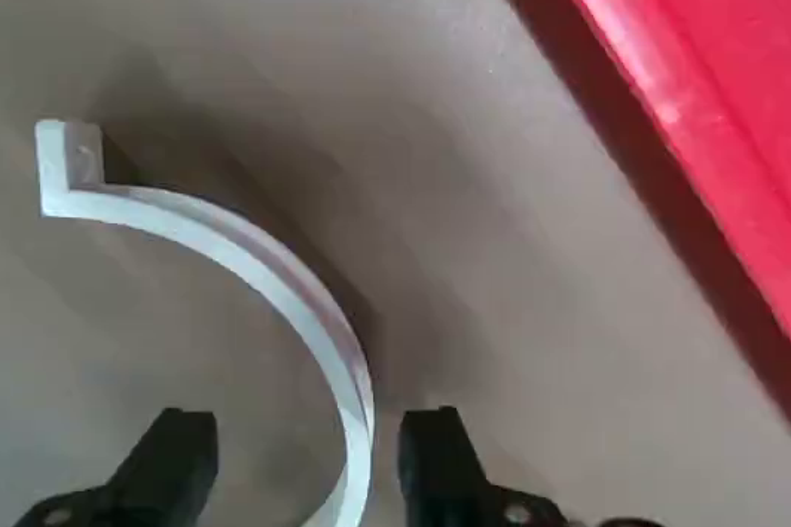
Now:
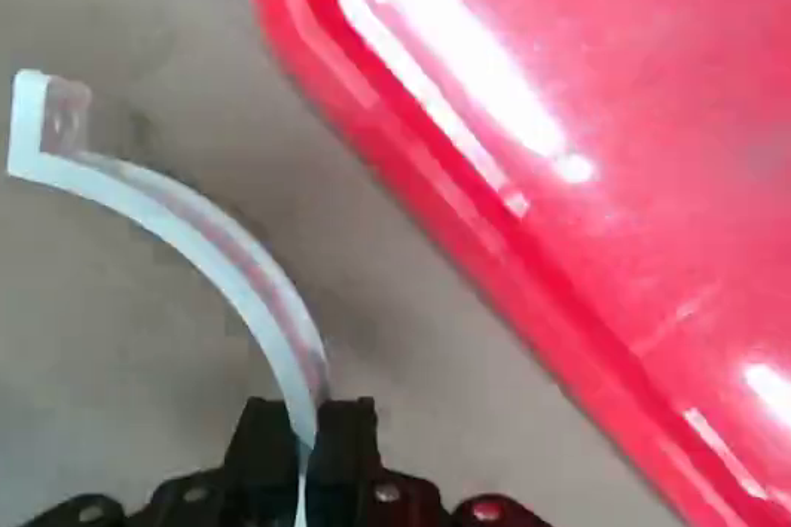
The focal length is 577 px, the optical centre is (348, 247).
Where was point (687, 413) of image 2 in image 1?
out of view
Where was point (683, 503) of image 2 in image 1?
out of view
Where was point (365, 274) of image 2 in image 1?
[509, 196]
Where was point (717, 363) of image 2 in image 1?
out of view
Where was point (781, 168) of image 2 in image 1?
out of view
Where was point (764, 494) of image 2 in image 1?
out of view
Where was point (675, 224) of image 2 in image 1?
out of view
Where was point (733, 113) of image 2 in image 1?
out of view
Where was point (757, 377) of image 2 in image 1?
out of view
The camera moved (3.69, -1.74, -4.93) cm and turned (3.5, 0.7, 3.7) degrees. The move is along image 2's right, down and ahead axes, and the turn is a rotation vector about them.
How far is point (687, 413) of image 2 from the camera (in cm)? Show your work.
Same point in image 1: out of view, so can't triangulate
Estimated depth ≈ 22.2 cm
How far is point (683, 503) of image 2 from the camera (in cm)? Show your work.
Same point in image 1: out of view, so can't triangulate
Estimated depth ≈ 21.6 cm
